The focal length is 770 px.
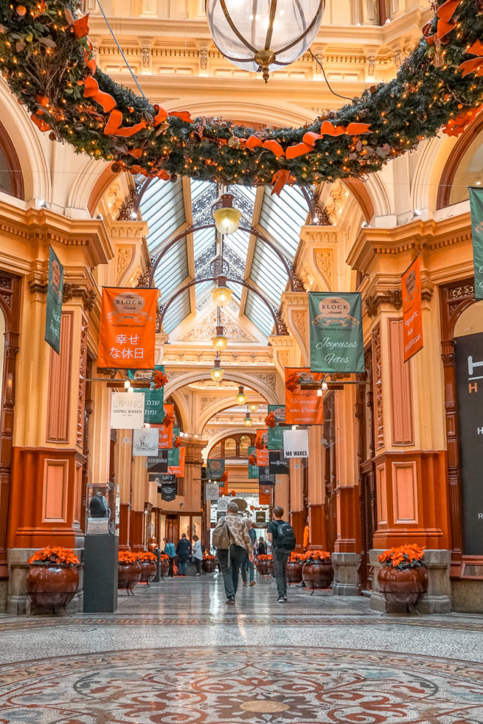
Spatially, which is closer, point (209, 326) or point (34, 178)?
point (34, 178)

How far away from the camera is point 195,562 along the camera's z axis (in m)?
28.9

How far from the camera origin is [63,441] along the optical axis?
10.9m

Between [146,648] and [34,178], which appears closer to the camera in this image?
[146,648]

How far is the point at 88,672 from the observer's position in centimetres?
501

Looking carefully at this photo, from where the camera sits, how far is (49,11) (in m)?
5.15

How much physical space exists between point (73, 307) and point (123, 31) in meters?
4.50

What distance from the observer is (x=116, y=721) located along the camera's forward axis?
11.9ft

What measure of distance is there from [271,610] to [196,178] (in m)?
6.21

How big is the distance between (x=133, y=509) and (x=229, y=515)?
1083 cm

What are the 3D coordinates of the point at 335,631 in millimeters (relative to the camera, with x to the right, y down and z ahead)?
(944, 2717, 7805)

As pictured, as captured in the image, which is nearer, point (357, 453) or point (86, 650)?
point (86, 650)

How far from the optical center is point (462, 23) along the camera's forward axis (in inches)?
211

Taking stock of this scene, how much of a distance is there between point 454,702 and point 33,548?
7504 mm

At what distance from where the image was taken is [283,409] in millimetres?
21389

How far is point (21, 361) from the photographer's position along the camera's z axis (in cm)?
1096

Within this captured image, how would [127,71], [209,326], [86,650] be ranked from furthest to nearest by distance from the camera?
[209,326], [127,71], [86,650]

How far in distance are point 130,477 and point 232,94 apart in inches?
401

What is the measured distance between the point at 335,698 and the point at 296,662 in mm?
1340

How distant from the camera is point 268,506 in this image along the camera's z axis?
45.4m

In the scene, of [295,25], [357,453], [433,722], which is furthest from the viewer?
[357,453]

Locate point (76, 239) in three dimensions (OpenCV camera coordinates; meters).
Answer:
(-2.47, -1.84, 11.53)

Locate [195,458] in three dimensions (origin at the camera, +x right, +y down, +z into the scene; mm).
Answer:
(-2158, 4576, 36454)
